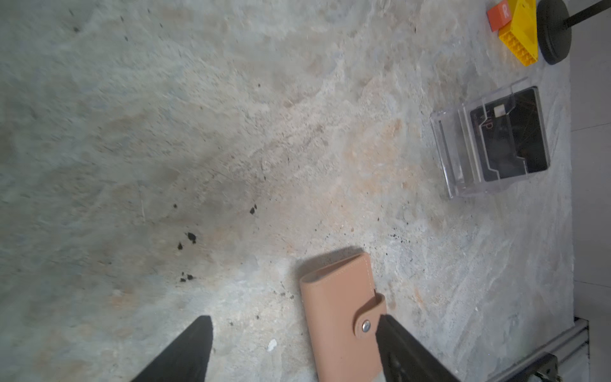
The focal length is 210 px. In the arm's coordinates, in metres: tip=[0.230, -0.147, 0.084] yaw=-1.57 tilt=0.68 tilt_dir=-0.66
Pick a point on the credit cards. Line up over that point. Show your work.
Credit cards: pixel (508, 135)
Going straight down, the gripper lands at: (253, 277)
Offset right in the image: about 0.285 m
Offset up in the image: about 0.128 m
Image right, in the arm's axes = (cos(yaw), sin(yaw)) = (cos(-1.57), sin(-1.57)) = (0.001, -1.000)
Image up, in the arm's axes = (-sin(yaw), cos(yaw)) = (1.000, 0.001)
Move = offset right * image right + offset up * image up = 0.285 * (0.001, -1.000) + 0.128 * (1.000, 0.001) = (0.128, -0.285) m
Goal = tip + move = (0.230, -0.147) + (0.128, -0.285) = (0.358, -0.432) m
Distance to move = sqrt(0.128^2 + (-0.285)^2) = 0.312 m
Lined up before the move (within 0.02 m)? 0.312 >= 0.02, so no
